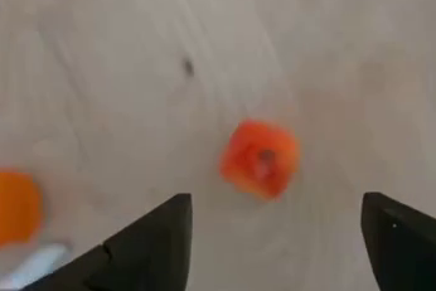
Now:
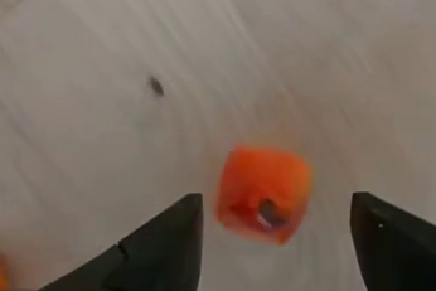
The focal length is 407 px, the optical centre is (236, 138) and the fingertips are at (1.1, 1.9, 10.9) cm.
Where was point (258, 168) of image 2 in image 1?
[259, 132]
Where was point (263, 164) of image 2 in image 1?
[264, 130]
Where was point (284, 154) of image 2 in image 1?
[281, 129]
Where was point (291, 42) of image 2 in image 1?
[297, 48]
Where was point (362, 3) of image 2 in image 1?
[355, 27]
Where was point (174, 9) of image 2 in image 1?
[212, 11]
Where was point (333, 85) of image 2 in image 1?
[325, 84]
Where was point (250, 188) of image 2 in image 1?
[251, 144]
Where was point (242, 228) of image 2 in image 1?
[240, 178]
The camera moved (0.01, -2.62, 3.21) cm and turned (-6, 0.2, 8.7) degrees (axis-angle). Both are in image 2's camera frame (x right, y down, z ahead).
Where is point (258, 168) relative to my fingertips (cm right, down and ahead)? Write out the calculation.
Match in image 1: (259, 132)
Lens distortion: small
Without the rotation = (259, 132) rotated by (6, -0.2, -8.7) degrees = (253, 86)
Shift in y = 86 - 168 = -82 px
Pixels from centre = 86 - 138 = -52 px
Depth = (focal length · move down - pixels from centre · move ahead) / shift = (407 · (-2.62) - (-52) · 3.21) / (-82) = (-1066.34 - (-166.92)) / (-82) = -899.42 / (-82) = 11.0 cm
Right of the camera = (x - centre x) · depth / focal length = (258 - 236) · 11.0 / 407 = 0.6 cm
Down from the camera = (y - centre y) · depth / focal length = (168 - 138) · 11.0 / 407 = 0.8 cm
From the fingertips = (right, down, depth) - fingertips = (0.6, 0.8, 11.0) - (1.1, 1.9, 10.9) = (-0.5, -1.1, 0.1) cm
Between the fingers? yes
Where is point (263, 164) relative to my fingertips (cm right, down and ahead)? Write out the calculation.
Match in image 1: (264, 130)
Lens distortion: small
Without the rotation = (264, 130) rotated by (6, -0.2, -8.7) degrees = (258, 83)
Shift in y = 83 - 164 = -81 px
Pixels from centre = 83 - 138 = -55 px
Depth = (focal length · move down - pixels from centre · move ahead) / shift = (407 · (-2.62) - (-55) · 3.21) / (-81) = (-1066.34 - (-176.55)) / (-81) = -889.79 / (-81) = 11.0 cm
Right of the camera = (x - centre x) · depth / focal length = (263 - 236) · 11.0 / 407 = 0.7 cm
Down from the camera = (y - centre y) · depth / focal length = (164 - 138) · 11.0 / 407 = 0.7 cm
From the fingertips = (right, down, depth) - fingertips = (0.7, 0.7, 11.0) - (1.1, 1.9, 10.9) = (-0.4, -1.2, 0.1) cm
Between the fingers? maybe
